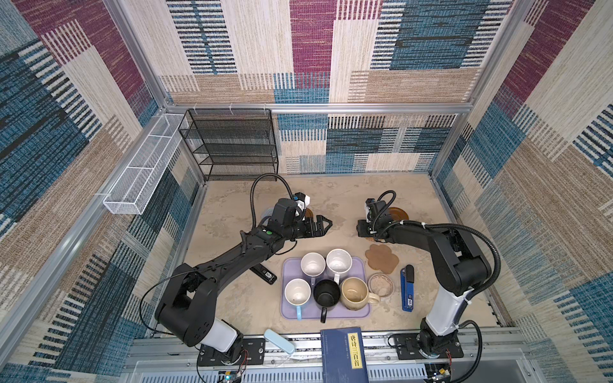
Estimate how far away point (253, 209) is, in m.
0.729
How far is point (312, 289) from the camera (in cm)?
76.6
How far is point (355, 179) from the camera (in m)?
1.226
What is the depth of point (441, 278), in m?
0.537
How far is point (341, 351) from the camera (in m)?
0.739
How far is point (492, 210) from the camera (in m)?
0.878
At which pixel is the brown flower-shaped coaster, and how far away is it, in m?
(380, 257), 0.934 m
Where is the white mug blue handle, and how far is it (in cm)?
(297, 291), 84.9 cm
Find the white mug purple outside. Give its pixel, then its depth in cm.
(313, 265), 90.0 cm
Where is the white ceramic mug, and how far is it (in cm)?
(339, 262), 91.1 cm
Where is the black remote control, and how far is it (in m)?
(267, 276), 0.865 m
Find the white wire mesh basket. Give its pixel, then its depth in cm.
(162, 134), 89.9 cm
